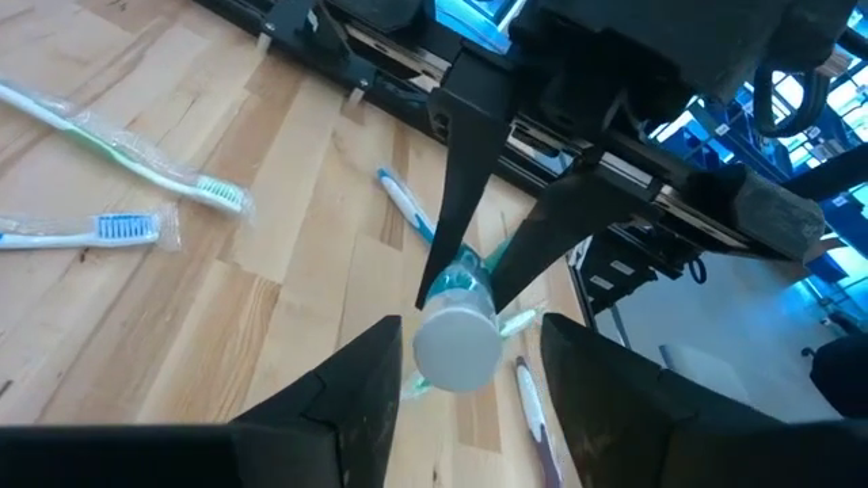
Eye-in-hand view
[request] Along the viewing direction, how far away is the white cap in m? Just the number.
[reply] 0.111
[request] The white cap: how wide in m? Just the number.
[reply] 0.022
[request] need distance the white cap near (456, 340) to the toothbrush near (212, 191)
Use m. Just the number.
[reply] 0.241
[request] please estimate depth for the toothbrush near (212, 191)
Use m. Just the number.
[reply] 0.287
